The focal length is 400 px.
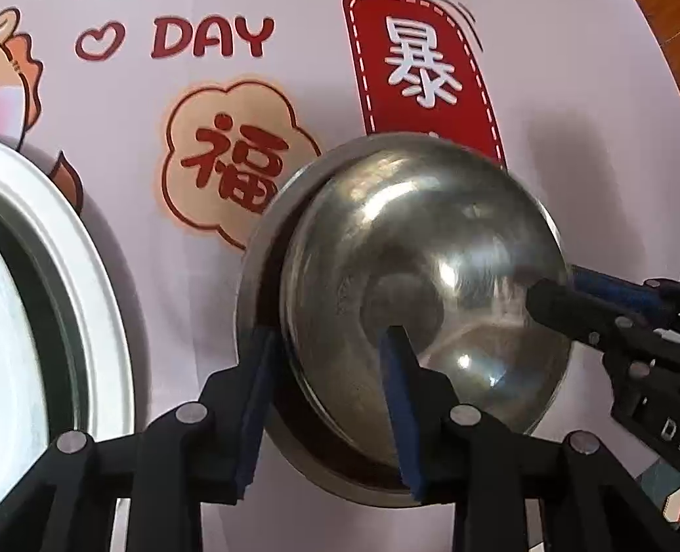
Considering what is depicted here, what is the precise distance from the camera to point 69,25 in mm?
161

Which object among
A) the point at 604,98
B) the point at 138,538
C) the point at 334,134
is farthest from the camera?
the point at 604,98

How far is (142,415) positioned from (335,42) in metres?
0.23

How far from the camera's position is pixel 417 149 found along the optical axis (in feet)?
0.48

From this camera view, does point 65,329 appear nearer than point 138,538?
No

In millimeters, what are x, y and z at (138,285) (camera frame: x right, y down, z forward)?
(-90, 6, 166)

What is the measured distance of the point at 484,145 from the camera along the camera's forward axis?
0.772 feet

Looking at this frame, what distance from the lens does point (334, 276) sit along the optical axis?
0.467 feet

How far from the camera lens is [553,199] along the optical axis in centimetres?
25.1

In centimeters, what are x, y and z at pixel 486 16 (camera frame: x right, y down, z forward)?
(12.1, -20.4, 25.9)

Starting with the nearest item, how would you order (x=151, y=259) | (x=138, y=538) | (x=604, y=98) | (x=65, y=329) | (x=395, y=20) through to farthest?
(x=138, y=538) → (x=65, y=329) → (x=151, y=259) → (x=395, y=20) → (x=604, y=98)

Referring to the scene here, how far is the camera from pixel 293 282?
0.13 metres

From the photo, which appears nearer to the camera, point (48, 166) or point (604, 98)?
point (48, 166)

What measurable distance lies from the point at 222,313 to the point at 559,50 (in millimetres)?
352

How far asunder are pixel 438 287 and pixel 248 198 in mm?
97

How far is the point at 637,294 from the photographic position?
0.439ft

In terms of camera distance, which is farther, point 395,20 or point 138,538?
point 395,20

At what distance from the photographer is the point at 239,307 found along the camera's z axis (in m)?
0.13

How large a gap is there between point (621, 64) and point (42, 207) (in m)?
0.53

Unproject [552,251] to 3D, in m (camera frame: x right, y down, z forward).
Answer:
(0.090, -0.009, 0.154)

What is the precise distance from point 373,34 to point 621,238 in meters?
0.25

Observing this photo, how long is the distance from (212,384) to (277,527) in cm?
12.7

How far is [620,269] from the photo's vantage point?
0.27m
